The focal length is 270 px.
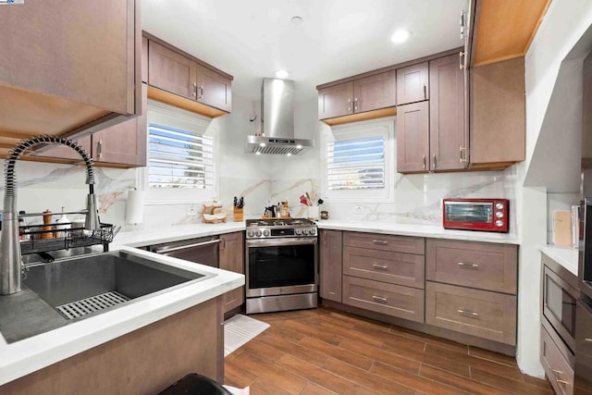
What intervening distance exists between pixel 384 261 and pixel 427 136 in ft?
4.24

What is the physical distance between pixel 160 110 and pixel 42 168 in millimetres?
1157

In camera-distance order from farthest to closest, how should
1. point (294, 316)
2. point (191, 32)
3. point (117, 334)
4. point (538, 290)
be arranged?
point (294, 316) → point (191, 32) → point (538, 290) → point (117, 334)

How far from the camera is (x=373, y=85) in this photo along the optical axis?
2912 millimetres

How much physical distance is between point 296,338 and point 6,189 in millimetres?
2174

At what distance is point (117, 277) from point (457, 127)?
2.83 meters

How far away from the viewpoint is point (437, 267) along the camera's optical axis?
232cm

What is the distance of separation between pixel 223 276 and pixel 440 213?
258cm

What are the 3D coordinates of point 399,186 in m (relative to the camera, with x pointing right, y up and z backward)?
(1.19, 0.13, -3.10)

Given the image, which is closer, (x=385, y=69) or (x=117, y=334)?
(x=117, y=334)

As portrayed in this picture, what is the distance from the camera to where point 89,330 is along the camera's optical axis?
24.7 inches

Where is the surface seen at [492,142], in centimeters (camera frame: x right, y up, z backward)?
(148, 41, -202)

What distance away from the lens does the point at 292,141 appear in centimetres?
311

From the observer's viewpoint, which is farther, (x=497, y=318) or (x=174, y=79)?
(x=174, y=79)

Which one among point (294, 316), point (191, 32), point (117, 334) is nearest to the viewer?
point (117, 334)

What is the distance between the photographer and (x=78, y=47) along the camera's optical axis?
0.59 m

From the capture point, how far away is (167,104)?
9.25 ft

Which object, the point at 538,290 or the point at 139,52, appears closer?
the point at 139,52

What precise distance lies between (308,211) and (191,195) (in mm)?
1407

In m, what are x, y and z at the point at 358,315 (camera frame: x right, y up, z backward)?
(0.65, -1.23, -2.79)

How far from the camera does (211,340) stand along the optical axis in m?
0.94

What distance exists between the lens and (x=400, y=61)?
8.96ft

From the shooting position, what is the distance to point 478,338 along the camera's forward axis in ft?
7.16
